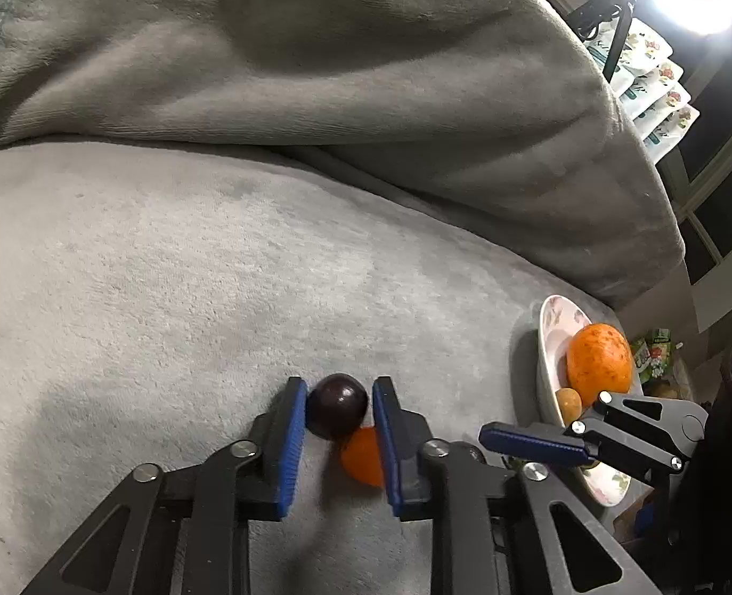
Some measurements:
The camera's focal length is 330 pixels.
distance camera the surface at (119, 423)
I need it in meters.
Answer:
~0.079 meters
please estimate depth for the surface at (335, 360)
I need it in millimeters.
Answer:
~139 millimeters
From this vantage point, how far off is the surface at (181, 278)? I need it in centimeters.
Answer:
~11.9 centimeters
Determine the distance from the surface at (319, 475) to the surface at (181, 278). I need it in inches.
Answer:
~3.7 inches
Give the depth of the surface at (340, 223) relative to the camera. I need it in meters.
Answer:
~0.187 meters
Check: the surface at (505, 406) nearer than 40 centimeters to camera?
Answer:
yes
